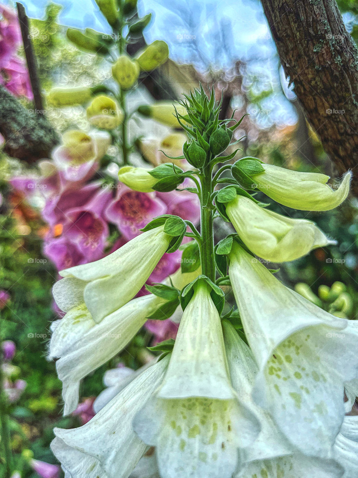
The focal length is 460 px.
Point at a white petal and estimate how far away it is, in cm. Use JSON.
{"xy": [244, 391], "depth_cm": 13.3}
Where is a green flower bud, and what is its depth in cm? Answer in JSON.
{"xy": [163, 112], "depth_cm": 23.6}
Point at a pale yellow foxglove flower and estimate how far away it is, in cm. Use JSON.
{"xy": [273, 231], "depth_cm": 13.3}
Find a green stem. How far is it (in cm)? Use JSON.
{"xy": [122, 95], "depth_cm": 23.4}
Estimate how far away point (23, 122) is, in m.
0.25
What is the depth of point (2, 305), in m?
0.27
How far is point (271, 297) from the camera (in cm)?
13.5
